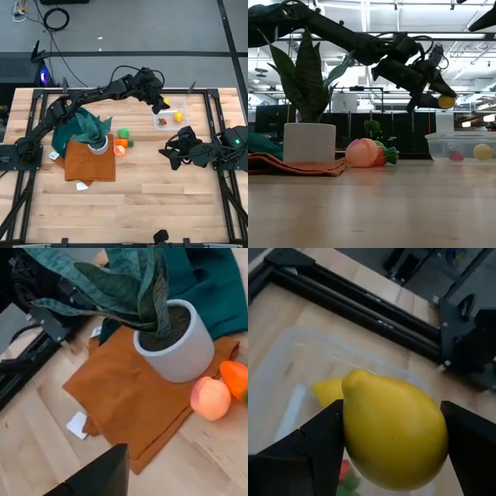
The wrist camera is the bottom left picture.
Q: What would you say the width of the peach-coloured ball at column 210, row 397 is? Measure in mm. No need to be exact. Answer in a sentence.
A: I'd say 50 mm.
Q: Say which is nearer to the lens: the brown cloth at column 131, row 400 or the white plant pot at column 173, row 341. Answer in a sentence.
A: The closer one is the white plant pot.
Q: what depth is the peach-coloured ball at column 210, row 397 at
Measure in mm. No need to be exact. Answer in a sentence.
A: I'd say 363 mm.
